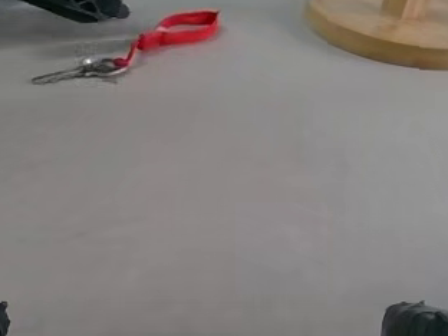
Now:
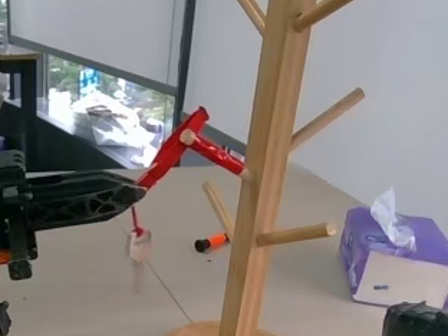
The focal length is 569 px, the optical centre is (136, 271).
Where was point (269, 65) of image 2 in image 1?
out of view
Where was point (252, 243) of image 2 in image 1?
out of view
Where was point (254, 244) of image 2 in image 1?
out of view
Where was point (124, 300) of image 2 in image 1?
out of view
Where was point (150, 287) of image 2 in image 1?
out of view
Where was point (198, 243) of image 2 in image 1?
out of view
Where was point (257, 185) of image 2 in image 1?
out of view
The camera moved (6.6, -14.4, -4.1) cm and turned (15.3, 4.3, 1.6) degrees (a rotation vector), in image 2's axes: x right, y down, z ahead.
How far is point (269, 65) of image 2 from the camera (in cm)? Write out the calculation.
Same point in image 1: out of view, so can't triangulate
Estimated depth ≈ 34.5 cm
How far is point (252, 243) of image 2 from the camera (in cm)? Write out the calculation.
Same point in image 1: out of view, so can't triangulate
Estimated depth ≈ 39.0 cm
